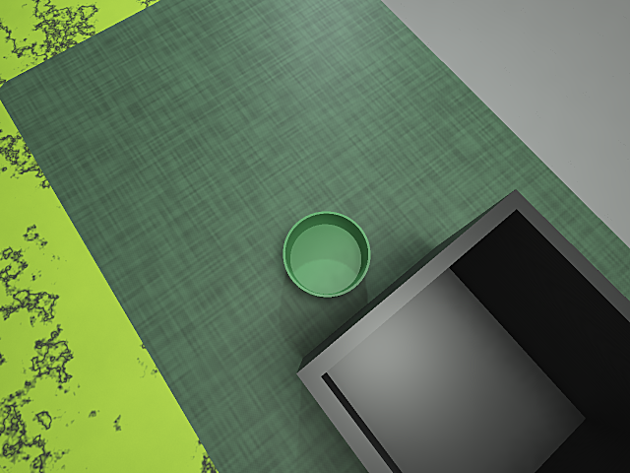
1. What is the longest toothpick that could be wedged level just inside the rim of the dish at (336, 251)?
6.9 cm
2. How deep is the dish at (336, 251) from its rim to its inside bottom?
2.1 cm
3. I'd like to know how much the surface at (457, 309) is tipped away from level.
0 degrees
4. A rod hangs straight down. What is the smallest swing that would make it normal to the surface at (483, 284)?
90 degrees
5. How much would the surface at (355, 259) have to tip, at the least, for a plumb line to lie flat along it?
88 degrees
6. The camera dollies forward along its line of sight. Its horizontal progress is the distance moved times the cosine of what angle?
74 degrees
